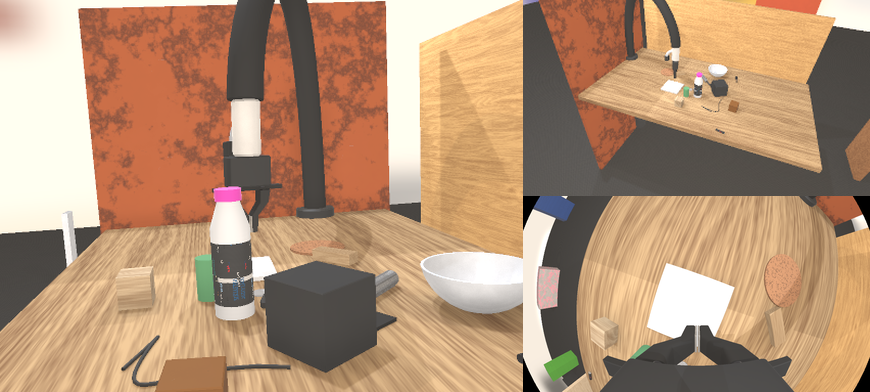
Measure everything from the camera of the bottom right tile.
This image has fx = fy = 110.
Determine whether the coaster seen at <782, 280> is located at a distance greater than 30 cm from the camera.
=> no
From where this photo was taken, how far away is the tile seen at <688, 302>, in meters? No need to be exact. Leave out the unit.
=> 0.16
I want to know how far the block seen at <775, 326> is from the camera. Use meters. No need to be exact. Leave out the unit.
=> 0.15
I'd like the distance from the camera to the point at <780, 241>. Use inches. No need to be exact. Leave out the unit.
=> 6
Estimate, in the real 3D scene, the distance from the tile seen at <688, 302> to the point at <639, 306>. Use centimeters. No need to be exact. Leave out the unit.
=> 8
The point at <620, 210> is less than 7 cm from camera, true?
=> no
